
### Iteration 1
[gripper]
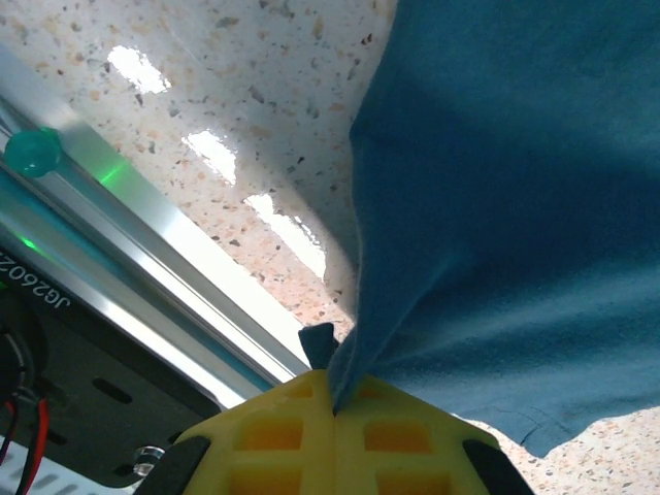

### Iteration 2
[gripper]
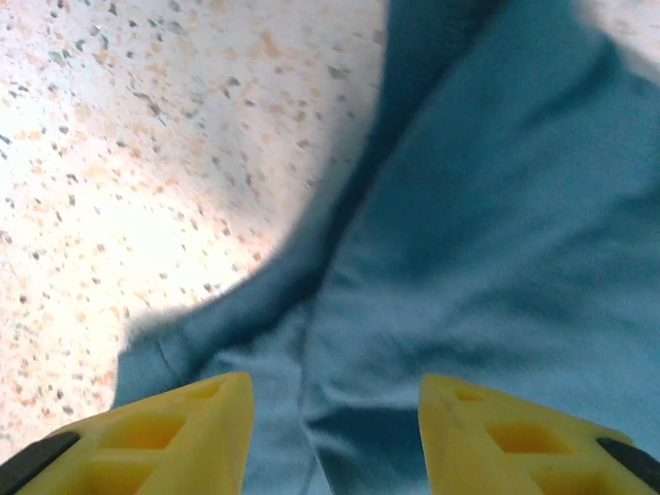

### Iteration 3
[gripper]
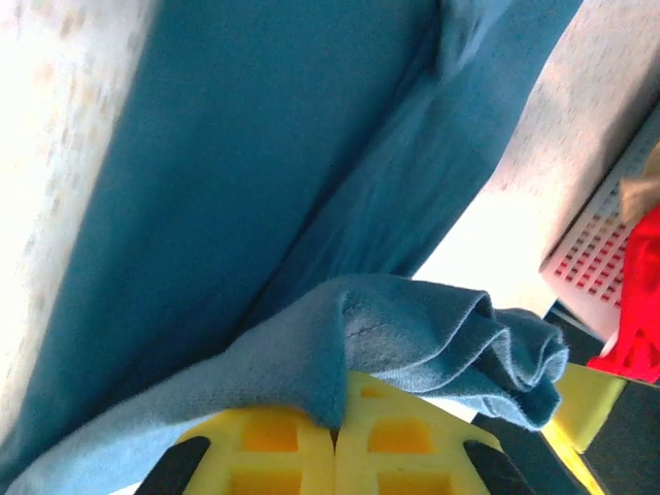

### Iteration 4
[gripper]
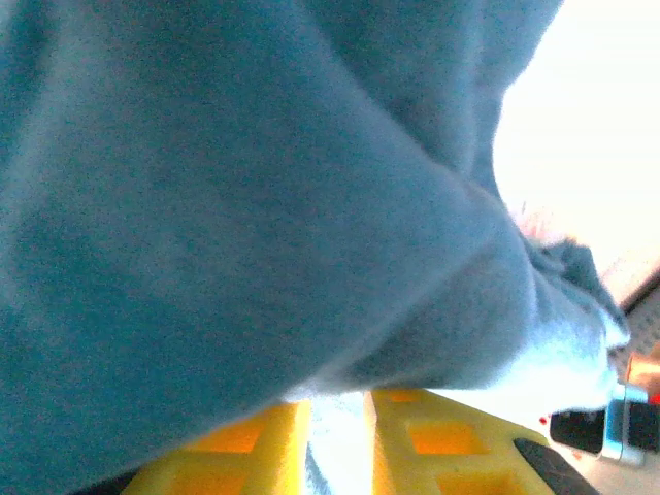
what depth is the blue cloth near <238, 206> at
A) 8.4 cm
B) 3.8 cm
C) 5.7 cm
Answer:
C
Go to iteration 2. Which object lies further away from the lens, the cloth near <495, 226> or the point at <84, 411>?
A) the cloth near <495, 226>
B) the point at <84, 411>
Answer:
B
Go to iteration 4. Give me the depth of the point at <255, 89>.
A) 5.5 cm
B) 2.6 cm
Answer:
A
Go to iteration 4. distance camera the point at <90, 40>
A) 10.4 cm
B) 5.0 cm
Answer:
B
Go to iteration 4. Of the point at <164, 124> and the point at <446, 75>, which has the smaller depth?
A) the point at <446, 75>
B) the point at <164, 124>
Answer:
B
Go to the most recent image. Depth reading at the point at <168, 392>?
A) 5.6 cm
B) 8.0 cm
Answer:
A
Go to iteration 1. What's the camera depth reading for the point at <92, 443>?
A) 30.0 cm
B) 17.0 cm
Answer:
B
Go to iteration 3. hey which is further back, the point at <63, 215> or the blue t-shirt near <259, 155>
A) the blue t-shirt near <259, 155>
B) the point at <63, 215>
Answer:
A
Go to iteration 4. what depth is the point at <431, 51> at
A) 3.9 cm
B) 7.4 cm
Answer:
B
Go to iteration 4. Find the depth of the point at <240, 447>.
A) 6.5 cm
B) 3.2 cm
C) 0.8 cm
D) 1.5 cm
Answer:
A
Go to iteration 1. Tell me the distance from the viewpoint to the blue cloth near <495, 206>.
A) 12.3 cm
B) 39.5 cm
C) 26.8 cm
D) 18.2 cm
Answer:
A
